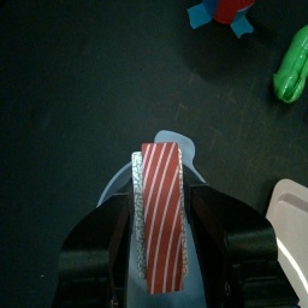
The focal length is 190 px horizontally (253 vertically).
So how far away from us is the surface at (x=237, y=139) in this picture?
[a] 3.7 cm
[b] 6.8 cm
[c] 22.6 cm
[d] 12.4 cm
c

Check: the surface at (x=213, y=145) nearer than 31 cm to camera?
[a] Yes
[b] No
a

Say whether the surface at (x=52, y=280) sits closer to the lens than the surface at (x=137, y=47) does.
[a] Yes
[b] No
a

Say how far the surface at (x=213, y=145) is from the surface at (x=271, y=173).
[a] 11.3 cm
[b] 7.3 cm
b

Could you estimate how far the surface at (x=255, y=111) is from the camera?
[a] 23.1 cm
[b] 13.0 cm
a

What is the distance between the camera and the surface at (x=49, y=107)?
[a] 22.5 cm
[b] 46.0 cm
a

